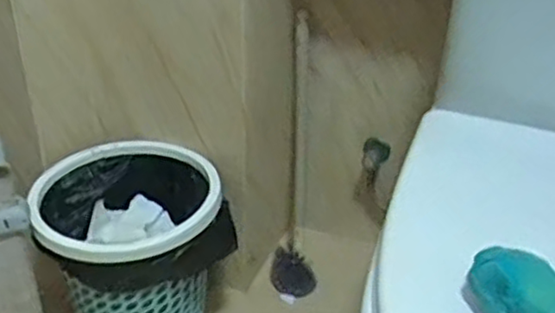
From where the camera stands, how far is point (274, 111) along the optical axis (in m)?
1.120

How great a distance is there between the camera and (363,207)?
1247 millimetres

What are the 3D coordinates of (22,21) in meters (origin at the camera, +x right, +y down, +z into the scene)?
(-0.346, -0.183, 0.941)

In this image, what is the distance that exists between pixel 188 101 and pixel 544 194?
520mm

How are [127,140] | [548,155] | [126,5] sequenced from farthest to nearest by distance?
[127,140]
[126,5]
[548,155]

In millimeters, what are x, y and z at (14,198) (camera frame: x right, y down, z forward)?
(-336, 54, 879)

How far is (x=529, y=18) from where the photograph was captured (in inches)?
35.39

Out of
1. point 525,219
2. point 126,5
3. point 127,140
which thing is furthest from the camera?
point 127,140

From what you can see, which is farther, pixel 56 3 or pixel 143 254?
pixel 56 3

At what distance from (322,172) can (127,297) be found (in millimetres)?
442

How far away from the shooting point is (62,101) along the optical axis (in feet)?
3.419

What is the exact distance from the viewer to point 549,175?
828 millimetres

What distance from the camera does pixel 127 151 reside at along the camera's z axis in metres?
1.066

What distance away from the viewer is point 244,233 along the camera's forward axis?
1.137 m

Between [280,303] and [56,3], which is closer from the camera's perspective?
[56,3]

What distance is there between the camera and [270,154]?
1128 mm

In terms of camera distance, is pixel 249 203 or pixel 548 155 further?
pixel 249 203

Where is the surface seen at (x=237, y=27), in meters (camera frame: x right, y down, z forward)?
(-0.054, -0.177, 0.940)

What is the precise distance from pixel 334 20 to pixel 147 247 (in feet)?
1.546

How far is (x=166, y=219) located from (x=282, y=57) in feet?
1.042

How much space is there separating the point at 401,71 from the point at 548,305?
2.016 ft

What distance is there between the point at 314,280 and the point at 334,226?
169 millimetres

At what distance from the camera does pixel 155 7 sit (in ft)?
3.190
